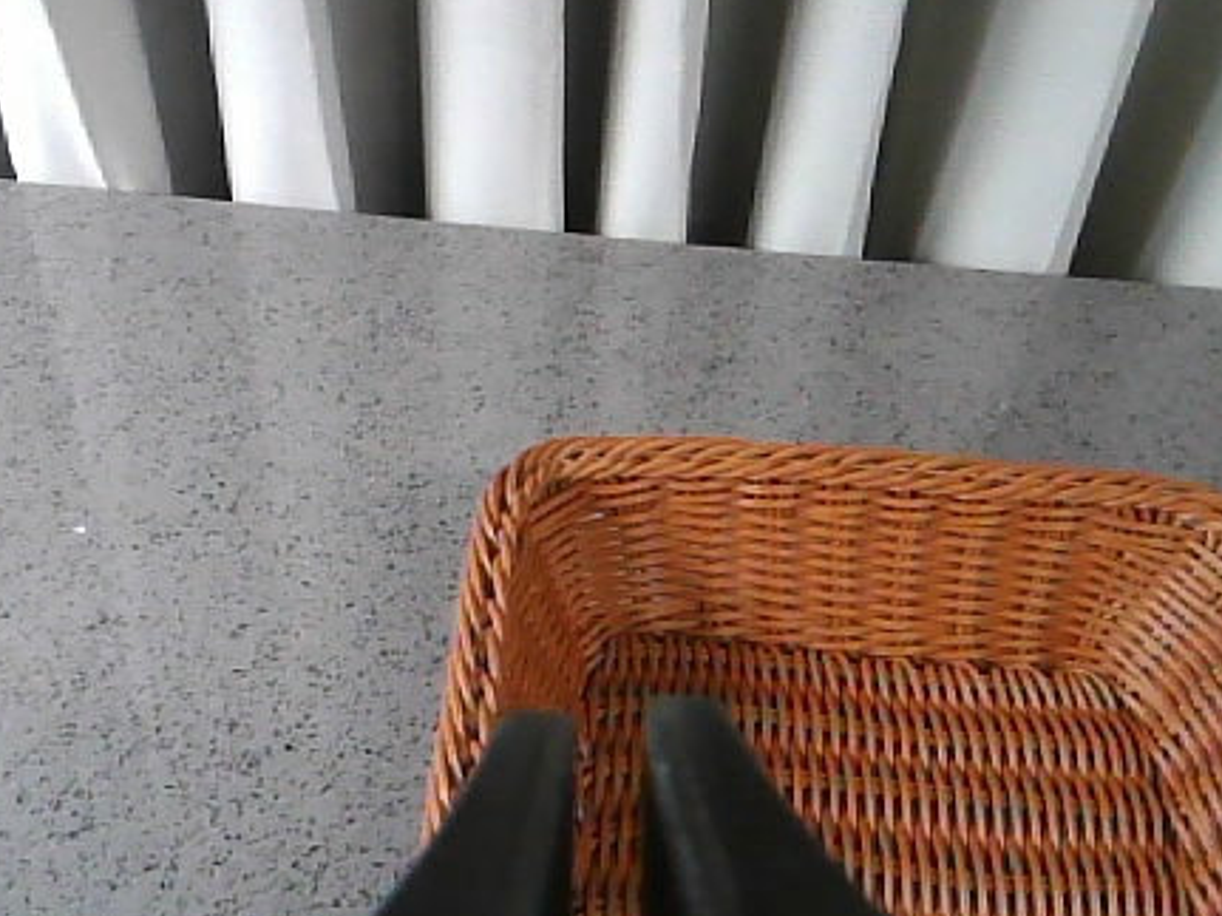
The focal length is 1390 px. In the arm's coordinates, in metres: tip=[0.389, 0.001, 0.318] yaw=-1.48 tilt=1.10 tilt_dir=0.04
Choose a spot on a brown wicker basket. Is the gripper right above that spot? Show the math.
Brown wicker basket: at (1053, 696)
Going straight down, the gripper lands at: (637, 845)
Gap right in the picture ≈ 0.163 m
Gap up in the picture ≈ 0.183 m
Picture right, in the arm's axes = (cos(yaw), sin(yaw)) = (cos(-1.48), sin(-1.48)) = (0.091, -0.996)
Picture up, in the arm's axes = (-sin(yaw), cos(yaw)) = (0.996, 0.091)
Move = gap right × picture right + gap up × picture up = 0.163 × (0.091, -0.996) + 0.183 × (0.996, 0.091) = (0.197, -0.146) m
Goal = tip + move = (0.389, 0.001) + (0.197, -0.146) = (0.586, -0.145) m
Length of the move = √(0.197² + (-0.146)²) = 0.245 m
Lined up (within 0.02 m)? 0.245 ≥ 0.02, so no
